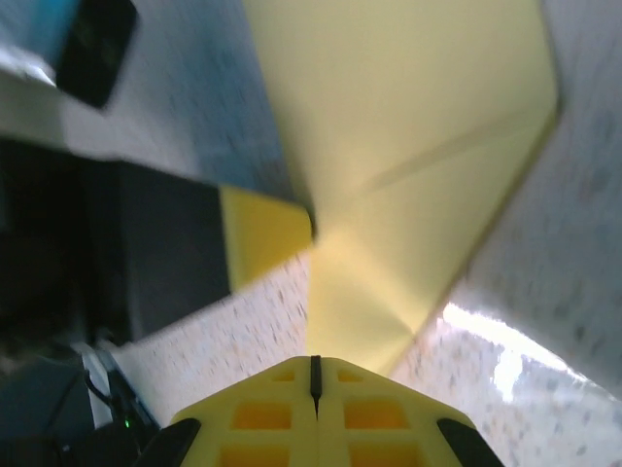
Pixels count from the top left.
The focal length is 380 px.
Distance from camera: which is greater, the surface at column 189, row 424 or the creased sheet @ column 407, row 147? The creased sheet @ column 407, row 147.
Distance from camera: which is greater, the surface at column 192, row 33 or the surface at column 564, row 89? The surface at column 192, row 33.
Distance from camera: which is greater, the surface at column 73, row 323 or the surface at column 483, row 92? The surface at column 73, row 323.
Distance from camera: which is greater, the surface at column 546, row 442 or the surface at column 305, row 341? The surface at column 305, row 341.
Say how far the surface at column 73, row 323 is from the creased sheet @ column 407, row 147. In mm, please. About 118 millimeters.
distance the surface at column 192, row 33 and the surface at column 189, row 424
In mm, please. About 187 millimeters.
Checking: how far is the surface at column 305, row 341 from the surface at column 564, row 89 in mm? About 130 millimeters.
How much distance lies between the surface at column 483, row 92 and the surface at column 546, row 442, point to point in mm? About 91 millimeters.
